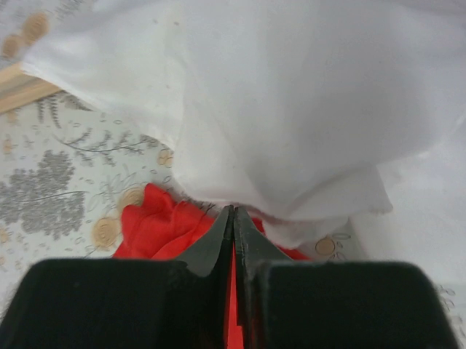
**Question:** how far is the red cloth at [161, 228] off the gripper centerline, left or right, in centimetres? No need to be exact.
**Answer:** 5 cm left

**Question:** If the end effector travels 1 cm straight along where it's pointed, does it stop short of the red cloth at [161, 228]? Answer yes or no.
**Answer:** Yes

